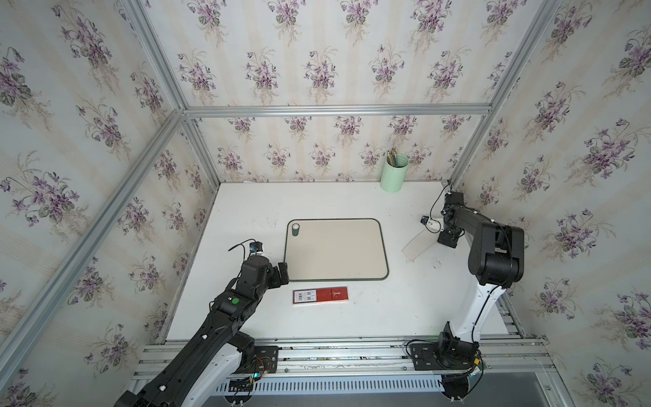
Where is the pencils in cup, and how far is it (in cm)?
(391, 158), 111.0 cm
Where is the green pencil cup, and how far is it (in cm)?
(392, 179), 114.4 cm
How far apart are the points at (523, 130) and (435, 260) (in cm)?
55.4
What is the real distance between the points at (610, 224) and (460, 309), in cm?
42.7
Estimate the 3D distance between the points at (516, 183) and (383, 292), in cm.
62.3
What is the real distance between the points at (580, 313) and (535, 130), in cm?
56.4
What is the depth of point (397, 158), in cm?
113.0
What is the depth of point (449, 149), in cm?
113.9
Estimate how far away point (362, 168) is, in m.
1.22
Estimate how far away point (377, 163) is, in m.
1.20
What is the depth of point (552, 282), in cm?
76.0
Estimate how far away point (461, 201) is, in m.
0.84
